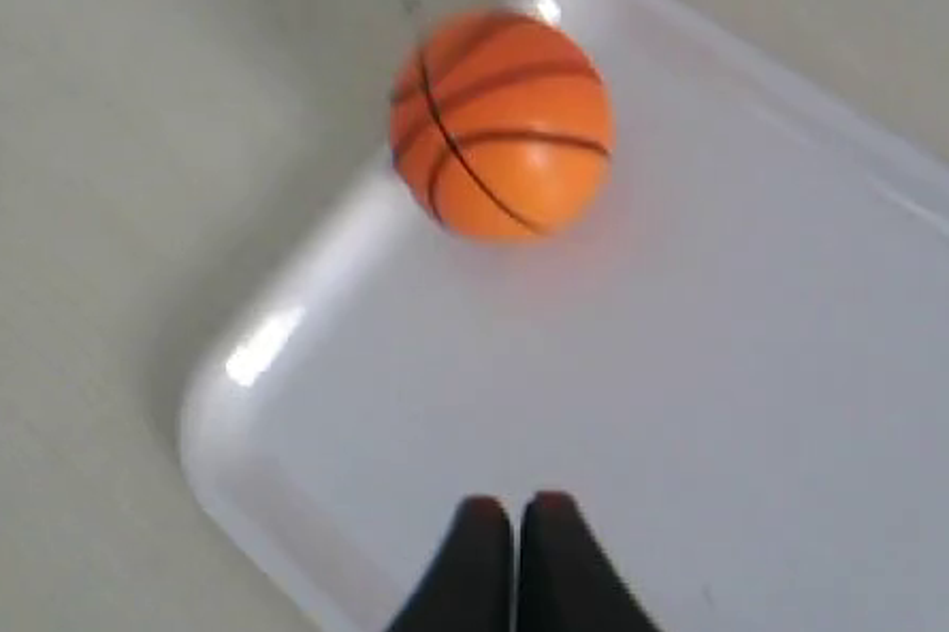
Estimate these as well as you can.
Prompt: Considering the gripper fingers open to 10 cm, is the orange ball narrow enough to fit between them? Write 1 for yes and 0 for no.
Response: 1

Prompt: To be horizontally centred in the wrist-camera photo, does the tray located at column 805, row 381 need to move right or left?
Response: left

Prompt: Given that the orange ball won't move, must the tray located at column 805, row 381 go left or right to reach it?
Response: left

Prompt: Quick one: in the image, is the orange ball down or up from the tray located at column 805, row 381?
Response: up

